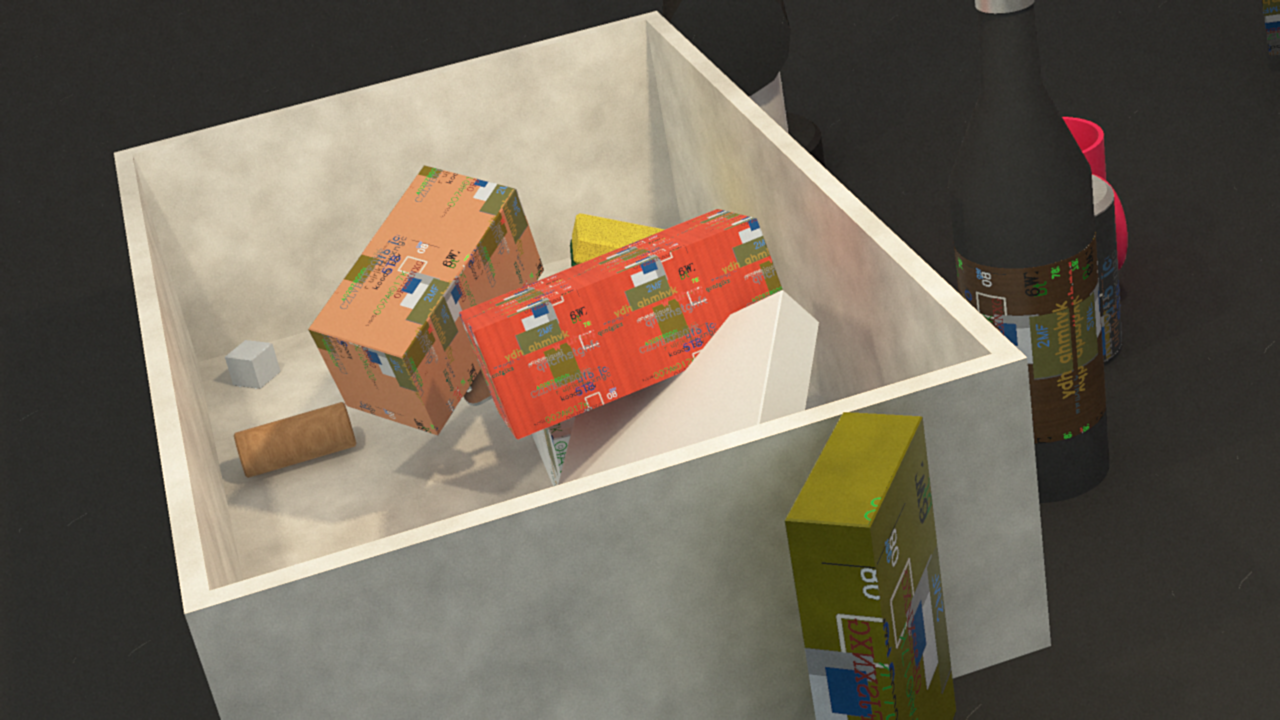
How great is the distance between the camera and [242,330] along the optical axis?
1437 millimetres

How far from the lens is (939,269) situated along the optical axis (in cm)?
137.6

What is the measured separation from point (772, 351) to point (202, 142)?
54.4 centimetres

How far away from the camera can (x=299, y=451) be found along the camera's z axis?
4.161 ft

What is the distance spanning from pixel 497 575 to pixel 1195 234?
67.6 centimetres

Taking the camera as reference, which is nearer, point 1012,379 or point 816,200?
point 1012,379

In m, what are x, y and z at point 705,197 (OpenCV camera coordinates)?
(0.047, -0.116, 1.400)

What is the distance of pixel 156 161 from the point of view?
136.5 centimetres

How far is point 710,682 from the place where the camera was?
947 millimetres

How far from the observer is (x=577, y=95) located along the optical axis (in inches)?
56.41

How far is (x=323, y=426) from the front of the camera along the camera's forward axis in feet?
4.17

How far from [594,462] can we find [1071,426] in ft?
0.87

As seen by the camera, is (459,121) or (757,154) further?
(459,121)

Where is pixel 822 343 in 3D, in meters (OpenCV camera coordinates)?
(0.112, -0.010, 1.210)

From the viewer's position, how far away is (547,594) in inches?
35.38

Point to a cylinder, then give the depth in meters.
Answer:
(294, 439), 1.266 meters

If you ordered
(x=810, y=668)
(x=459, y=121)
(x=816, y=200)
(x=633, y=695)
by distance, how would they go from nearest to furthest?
(x=810, y=668) < (x=633, y=695) < (x=816, y=200) < (x=459, y=121)

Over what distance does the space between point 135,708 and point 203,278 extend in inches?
16.29
